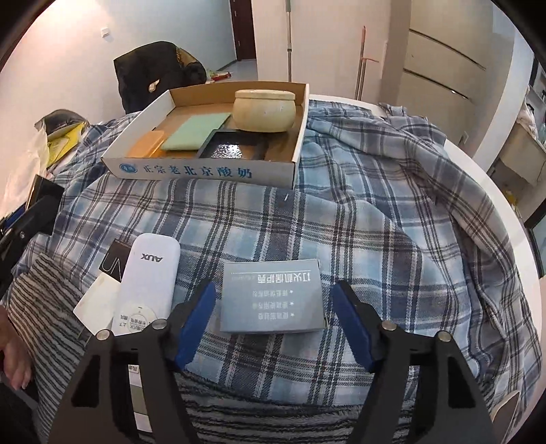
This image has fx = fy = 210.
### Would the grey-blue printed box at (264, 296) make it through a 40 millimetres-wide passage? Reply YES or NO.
NO.

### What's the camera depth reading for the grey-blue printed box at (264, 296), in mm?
122

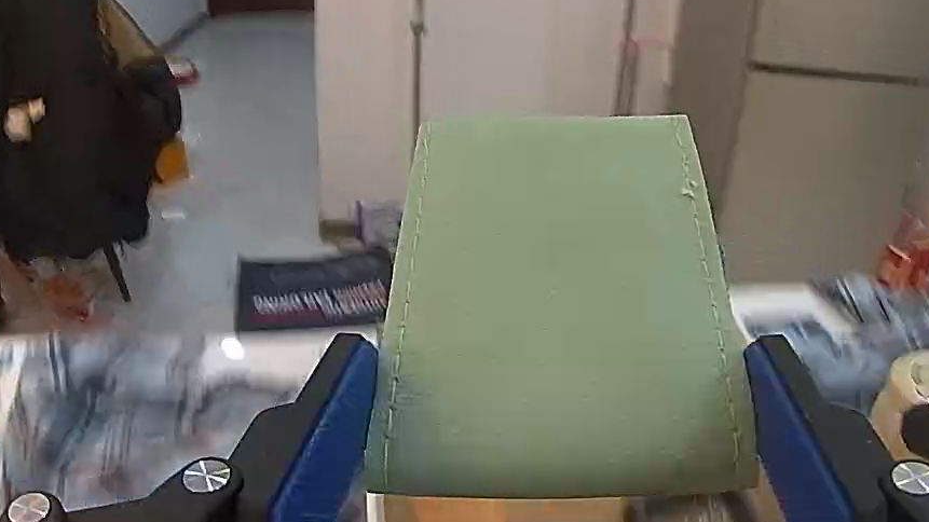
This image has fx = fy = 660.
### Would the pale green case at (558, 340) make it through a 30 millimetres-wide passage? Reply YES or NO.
NO.

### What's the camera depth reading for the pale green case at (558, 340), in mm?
124

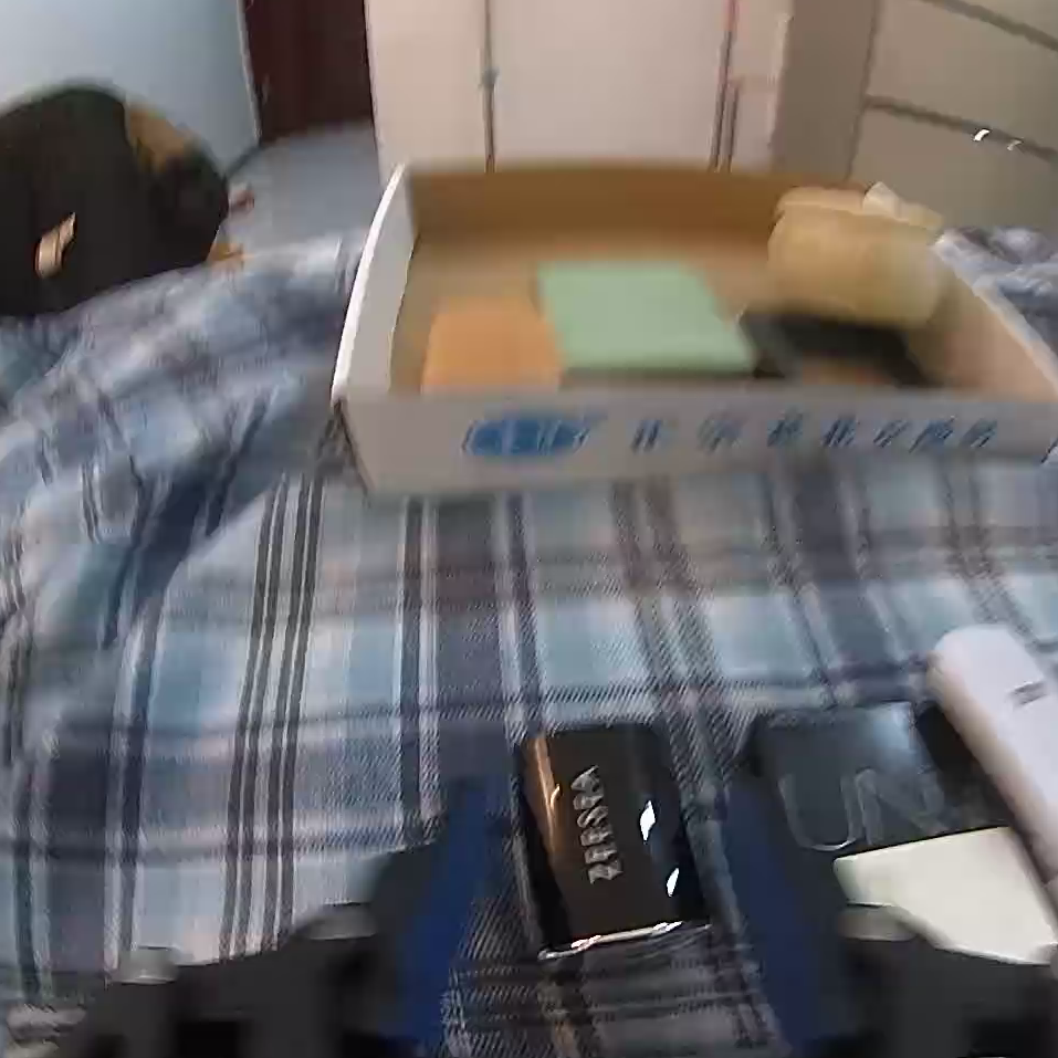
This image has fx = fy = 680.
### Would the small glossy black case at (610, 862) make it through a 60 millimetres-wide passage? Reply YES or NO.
YES.

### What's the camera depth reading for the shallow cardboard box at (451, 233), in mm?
279

